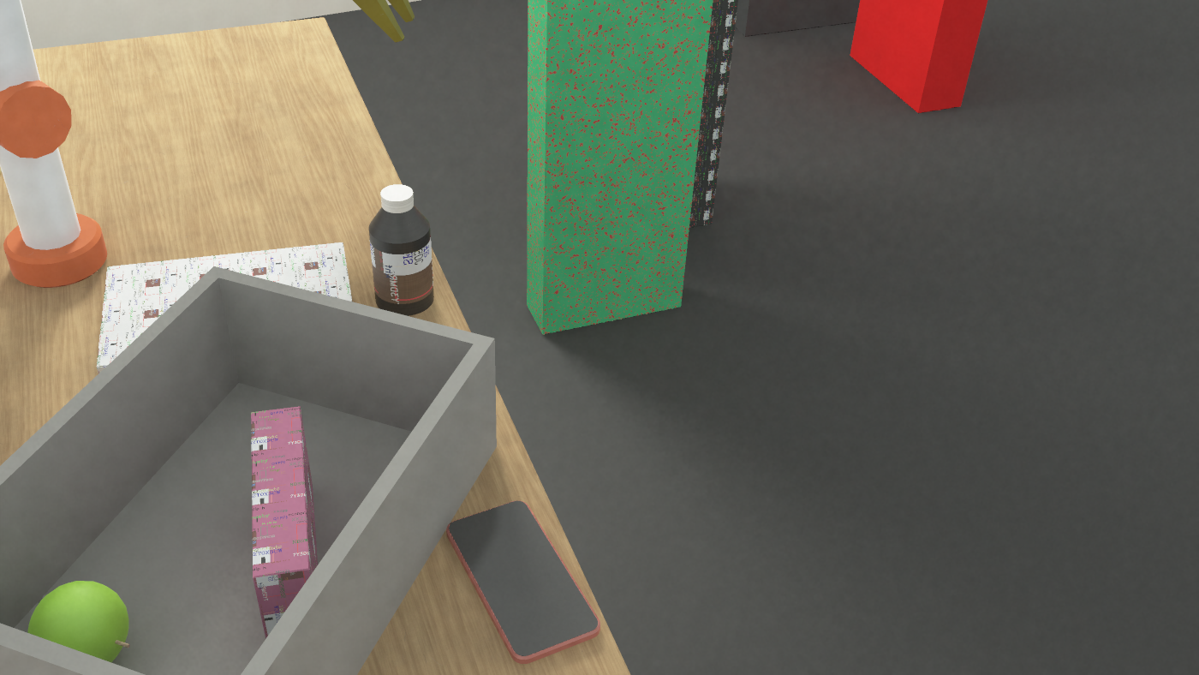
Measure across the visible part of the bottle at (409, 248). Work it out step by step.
Real size ≈ 5.6 cm
Opposite edges: (371, 252), (431, 247)
Size in pixels = √((431 − 371)² + (252 − 247)²) = 60 px
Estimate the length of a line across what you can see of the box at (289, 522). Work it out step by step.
Real size ≈ 4.2 cm
Opposite edges: (253, 523), (314, 522)
Size in pixels = √((314 − 253)² + (523 − 522)²) = 61 px
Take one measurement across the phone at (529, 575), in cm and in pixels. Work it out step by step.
Real size ≈ 7.0 cm
Opposite edges: (482, 601), (561, 559)
Size in pixels = √((561 − 482)² + (601 − 559)²) = 89 px
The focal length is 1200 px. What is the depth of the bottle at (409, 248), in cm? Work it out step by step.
Depth = focal length × real size / size in pixels = 1200 × 5.6 / 60 = 112.0 cm
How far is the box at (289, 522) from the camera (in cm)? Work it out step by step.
Depth = focal length × real size / size in pixels = 1200 × 4.2 / 61 = 82.6 cm
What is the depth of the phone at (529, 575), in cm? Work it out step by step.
Depth = focal length × real size / size in pixels = 1200 × 7.0 / 89 = 94.4 cm
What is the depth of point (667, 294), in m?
2.40
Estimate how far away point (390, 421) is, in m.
1.04
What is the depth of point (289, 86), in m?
1.54
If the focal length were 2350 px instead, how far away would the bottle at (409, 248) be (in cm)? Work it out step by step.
Depth = focal length × real size / size in pixels = 2350 × 5.6 / 60 = 219.3 cm
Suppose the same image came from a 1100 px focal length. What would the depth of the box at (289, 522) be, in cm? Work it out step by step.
Depth = focal length × real size / size in pixels = 1100 × 4.2 / 61 = 75.7 cm
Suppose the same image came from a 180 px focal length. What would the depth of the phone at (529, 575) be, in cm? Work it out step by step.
Depth = focal length × real size / size in pixels = 180 × 7.0 / 89 = 14.2 cm
